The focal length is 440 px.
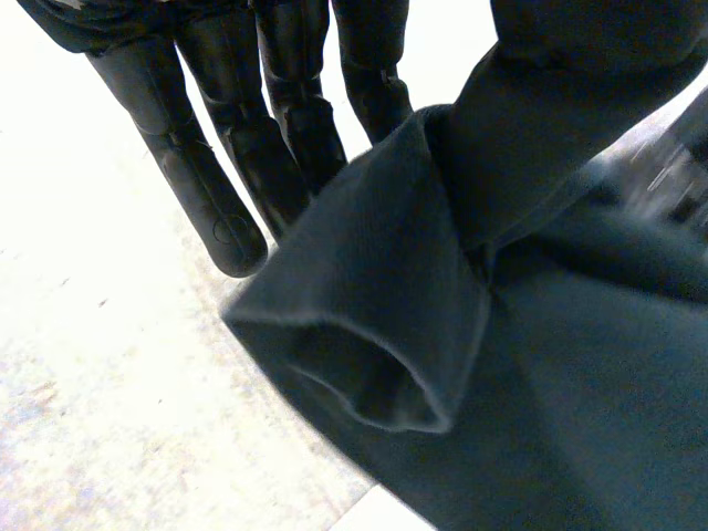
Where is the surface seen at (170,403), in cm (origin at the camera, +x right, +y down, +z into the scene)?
(-27.6, 20.1, 64.8)

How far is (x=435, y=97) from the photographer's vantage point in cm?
102.7

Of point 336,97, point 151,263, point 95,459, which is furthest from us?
point 336,97

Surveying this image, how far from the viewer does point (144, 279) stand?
68.2cm

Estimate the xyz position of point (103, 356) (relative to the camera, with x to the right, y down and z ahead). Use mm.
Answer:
(-368, 128, 630)

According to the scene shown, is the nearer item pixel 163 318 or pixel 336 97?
pixel 163 318

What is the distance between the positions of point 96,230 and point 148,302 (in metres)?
0.139

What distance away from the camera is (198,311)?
2.300 ft

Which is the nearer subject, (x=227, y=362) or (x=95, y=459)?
(x=95, y=459)

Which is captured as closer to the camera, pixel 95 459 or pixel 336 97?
pixel 95 459

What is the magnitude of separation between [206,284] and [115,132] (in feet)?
0.989

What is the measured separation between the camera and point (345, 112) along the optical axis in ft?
3.035

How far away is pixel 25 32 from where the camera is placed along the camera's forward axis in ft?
2.330

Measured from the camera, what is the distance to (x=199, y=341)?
2.262 ft

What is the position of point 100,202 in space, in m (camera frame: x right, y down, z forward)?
(-0.406, -0.106, 0.686)

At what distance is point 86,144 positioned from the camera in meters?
0.702

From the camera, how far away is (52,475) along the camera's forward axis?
0.570 m

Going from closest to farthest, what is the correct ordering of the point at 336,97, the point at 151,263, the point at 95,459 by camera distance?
1. the point at 95,459
2. the point at 151,263
3. the point at 336,97

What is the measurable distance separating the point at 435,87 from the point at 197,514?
99.0 centimetres

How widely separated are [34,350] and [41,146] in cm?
31.7

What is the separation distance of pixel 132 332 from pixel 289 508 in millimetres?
364

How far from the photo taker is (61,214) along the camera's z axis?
0.659 metres

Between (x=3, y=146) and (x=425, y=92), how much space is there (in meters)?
0.829
